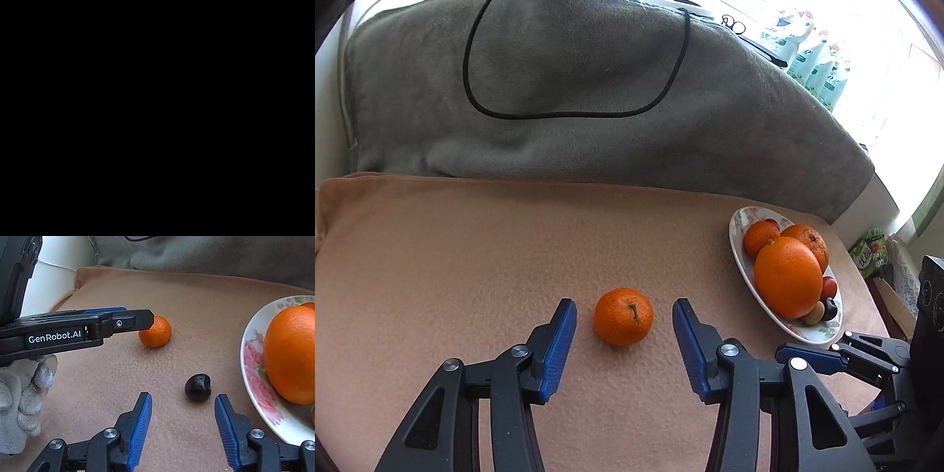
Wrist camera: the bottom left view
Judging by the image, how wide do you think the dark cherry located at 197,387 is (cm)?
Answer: 2.3 cm
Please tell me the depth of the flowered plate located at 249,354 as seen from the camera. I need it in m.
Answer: 0.147 m
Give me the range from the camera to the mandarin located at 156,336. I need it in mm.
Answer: 198 mm
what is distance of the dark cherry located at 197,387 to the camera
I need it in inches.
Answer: 6.0 in
